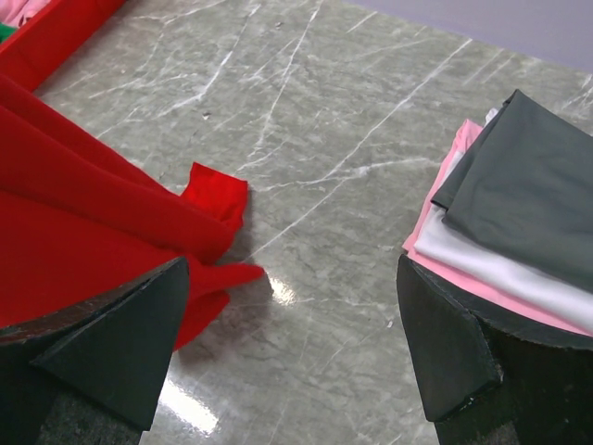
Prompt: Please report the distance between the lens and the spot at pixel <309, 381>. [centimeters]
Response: Roughly 36.1 centimeters from the viewpoint.

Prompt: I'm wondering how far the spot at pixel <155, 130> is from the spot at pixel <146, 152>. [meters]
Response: Close to 0.037 meters.

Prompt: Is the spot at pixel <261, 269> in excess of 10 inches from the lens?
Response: yes

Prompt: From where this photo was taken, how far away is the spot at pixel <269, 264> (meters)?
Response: I'd estimate 0.414 meters.

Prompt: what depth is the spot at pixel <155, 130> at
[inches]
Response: Maybe 20.1 inches.

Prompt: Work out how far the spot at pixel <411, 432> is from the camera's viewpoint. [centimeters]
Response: Its depth is about 33.5 centimeters.

